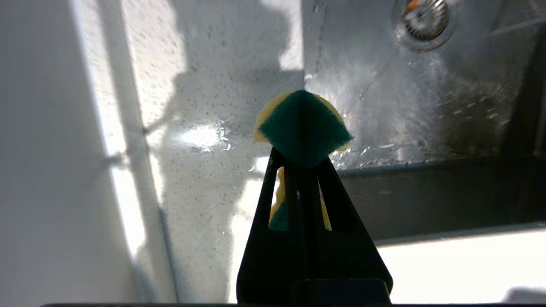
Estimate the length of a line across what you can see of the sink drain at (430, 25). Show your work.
Physical size ≈ 11.1 cm
Edge pixels: (394, 25), (454, 25)
Apparent size = 454 - 394 = 60 px
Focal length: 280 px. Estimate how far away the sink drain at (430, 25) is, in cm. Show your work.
Distance from the camera = focal length · physical size / apparent size = 280 · 11.1 / 60 = 51.8 cm
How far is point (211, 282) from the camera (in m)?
0.32
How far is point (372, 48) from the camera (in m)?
0.49
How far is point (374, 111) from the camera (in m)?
0.52
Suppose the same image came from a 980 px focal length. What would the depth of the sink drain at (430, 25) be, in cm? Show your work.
Distance from the camera = focal length · physical size / apparent size = 980 · 11.1 / 60 = 181.3 cm
